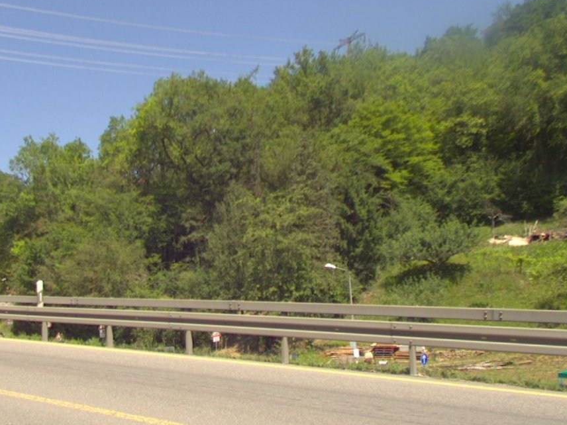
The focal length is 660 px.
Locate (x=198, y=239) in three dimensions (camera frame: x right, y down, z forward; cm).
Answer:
(-795, 248, 6170)

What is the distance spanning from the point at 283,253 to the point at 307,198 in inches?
242

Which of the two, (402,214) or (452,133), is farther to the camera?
(452,133)

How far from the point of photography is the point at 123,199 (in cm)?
7188

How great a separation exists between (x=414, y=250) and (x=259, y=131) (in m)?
18.6

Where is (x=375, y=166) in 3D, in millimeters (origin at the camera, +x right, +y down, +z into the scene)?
(8084, -3995, 63759)

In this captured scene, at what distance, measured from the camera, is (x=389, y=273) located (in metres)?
58.8

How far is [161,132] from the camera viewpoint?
6711 centimetres

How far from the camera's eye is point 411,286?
181 ft

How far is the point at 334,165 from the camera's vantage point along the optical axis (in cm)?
5808

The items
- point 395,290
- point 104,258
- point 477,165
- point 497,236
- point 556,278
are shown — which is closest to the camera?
point 556,278

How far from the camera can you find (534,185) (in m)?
63.9

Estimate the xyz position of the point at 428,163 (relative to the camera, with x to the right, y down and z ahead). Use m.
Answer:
(13.63, -4.47, 69.10)

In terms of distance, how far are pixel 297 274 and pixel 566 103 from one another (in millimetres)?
28845

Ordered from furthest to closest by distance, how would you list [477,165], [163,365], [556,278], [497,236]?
1. [477,165]
2. [497,236]
3. [556,278]
4. [163,365]

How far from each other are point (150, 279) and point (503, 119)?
126 ft

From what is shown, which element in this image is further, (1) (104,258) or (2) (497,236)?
(2) (497,236)

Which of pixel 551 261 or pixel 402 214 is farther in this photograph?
pixel 402 214

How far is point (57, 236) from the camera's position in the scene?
6445cm

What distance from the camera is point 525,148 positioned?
73.9 m

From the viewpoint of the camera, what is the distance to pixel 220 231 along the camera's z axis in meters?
53.6

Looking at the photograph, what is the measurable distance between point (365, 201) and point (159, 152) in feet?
96.7

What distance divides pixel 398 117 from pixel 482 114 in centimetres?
939
